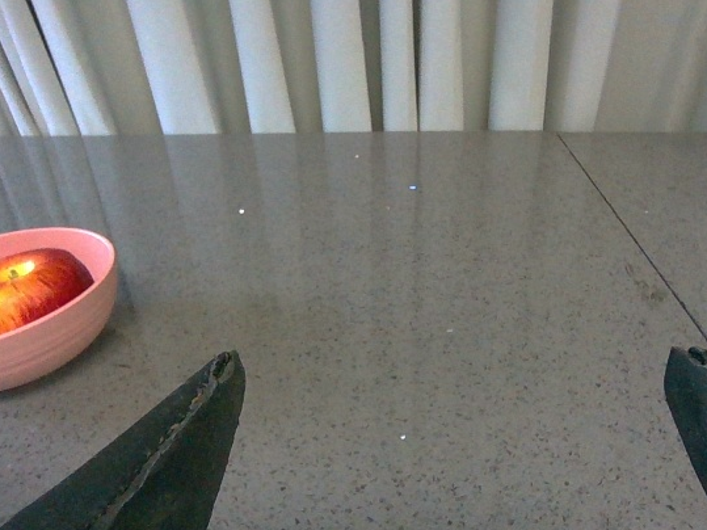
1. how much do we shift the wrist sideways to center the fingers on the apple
0.235m left
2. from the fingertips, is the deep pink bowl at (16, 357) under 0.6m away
yes
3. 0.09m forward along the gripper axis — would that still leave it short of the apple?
yes
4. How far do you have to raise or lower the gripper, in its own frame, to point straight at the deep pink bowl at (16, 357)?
0.129m down
